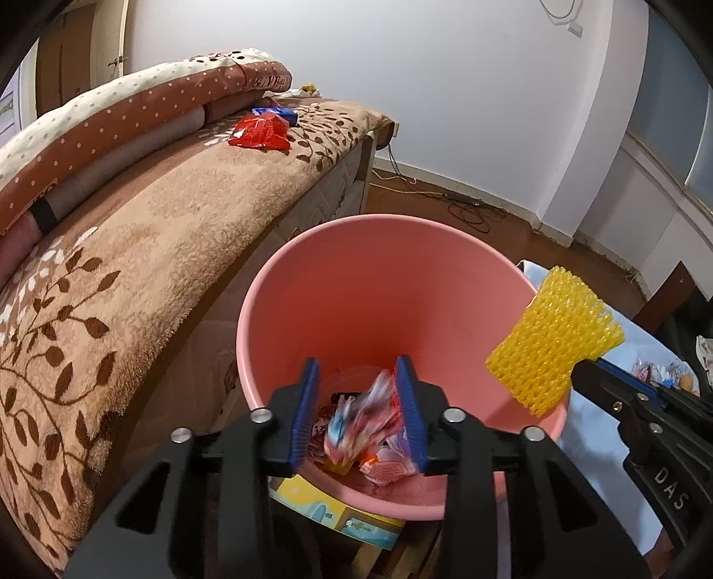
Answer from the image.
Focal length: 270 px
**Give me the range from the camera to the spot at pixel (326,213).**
The spot at pixel (326,213) has a depth from the camera of 0.531 metres.

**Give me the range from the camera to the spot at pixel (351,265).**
The spot at pixel (351,265) has a depth from the camera of 0.239 metres.

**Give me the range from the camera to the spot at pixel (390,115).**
The spot at pixel (390,115) has a depth from the camera of 1.323 metres.

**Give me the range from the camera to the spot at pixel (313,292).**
The spot at pixel (313,292) has a depth from the camera of 0.224 metres.

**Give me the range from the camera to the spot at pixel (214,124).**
The spot at pixel (214,124) has a depth from the camera of 0.408 metres.

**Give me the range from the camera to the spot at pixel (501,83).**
The spot at pixel (501,83) has a depth from the camera of 0.987 metres.

